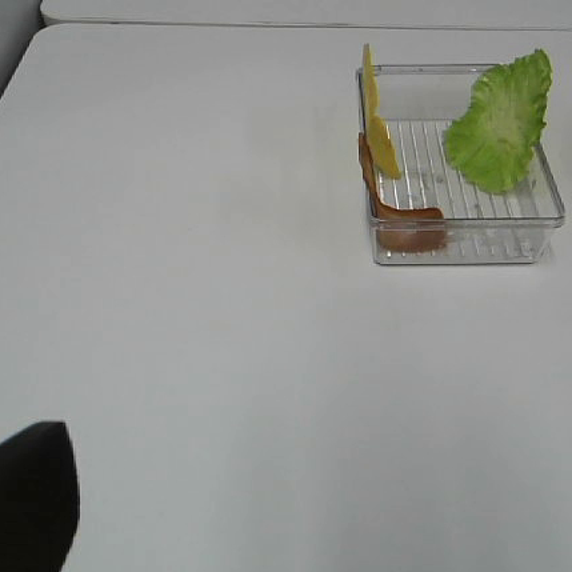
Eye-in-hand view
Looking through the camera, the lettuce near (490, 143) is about 513 mm away.
